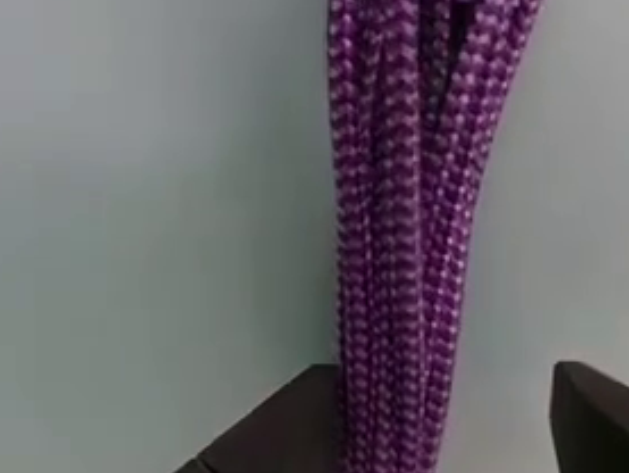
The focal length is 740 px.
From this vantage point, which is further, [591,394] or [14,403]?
[14,403]

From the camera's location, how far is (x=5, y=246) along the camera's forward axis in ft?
0.37

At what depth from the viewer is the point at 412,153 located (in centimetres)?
9.8

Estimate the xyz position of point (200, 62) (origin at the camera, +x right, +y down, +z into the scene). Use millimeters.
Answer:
(-16, -25, 109)

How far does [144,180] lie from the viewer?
11.2 centimetres

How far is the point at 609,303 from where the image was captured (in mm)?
118

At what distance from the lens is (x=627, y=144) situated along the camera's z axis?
0.11 meters

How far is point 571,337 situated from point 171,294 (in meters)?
0.07

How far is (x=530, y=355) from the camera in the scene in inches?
4.69

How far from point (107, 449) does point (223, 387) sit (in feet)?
0.07

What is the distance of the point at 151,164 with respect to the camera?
4.40 inches

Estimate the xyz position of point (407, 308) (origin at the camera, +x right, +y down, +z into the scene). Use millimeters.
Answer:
(13, 10, 101)

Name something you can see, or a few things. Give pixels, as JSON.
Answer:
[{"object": "purple cable", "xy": [409, 169]}]

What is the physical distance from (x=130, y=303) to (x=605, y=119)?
0.258 feet

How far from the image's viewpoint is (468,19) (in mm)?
99

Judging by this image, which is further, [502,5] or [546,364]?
[546,364]

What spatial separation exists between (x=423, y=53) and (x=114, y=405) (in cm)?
7.2
